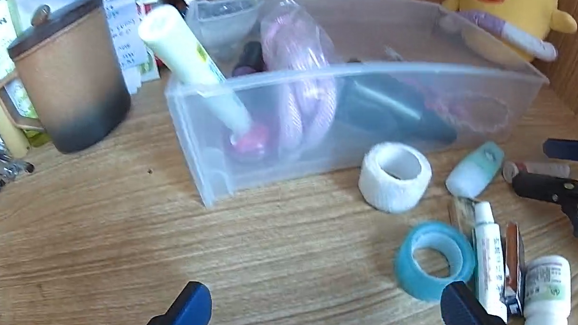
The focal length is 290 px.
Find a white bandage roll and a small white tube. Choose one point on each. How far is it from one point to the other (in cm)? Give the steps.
White bandage roll: pixel (386, 186), depth: about 15.4 cm
Small white tube: pixel (489, 255), depth: about 13.1 cm
Offset in the image plane: about 6.2 cm
Depth offset = 15.4 - 13.1 = 2.3 cm
Straight-line distance = sqrt(offset in the image plane^2 + depth offset^2) = sqrt(6.2^2 + 2.3^2) = 6.6 cm
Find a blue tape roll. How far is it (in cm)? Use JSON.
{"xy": [436, 236], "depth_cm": 14.5}
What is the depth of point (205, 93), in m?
0.107
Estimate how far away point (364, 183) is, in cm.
16.7
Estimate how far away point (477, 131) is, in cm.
20.0
